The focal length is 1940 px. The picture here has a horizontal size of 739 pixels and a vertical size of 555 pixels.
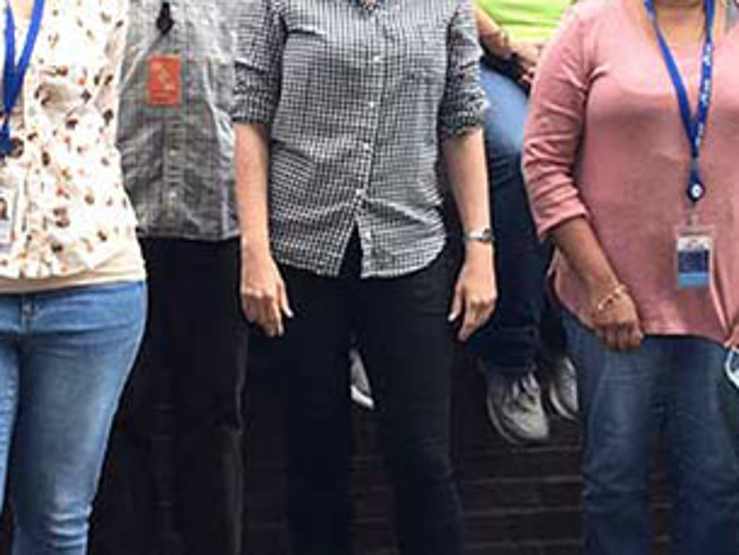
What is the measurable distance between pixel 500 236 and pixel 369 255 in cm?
79

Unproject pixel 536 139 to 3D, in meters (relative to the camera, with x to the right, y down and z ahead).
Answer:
(0.39, -0.32, 4.59)

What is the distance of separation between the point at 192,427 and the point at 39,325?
2.84ft

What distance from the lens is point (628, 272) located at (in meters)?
4.60

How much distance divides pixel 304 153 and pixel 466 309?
0.51m

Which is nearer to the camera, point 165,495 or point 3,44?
point 3,44

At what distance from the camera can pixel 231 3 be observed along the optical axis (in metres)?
4.59

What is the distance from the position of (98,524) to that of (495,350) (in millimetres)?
1136

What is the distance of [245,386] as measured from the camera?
5.21 meters

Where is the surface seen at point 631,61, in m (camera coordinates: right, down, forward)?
(0.60, -0.50, 4.53)

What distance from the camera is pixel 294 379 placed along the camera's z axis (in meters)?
4.41

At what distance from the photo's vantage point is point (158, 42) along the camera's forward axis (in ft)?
14.8

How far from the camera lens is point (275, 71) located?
434cm

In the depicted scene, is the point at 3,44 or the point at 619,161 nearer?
the point at 3,44

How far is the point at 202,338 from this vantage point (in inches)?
181

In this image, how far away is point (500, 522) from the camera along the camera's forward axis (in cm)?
557

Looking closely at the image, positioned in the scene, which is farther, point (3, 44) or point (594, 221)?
point (594, 221)

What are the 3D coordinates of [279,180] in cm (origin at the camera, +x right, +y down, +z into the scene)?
(-20, -22, 435)

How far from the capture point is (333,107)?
4317 millimetres

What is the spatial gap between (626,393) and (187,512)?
109 centimetres

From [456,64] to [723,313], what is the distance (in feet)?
2.77
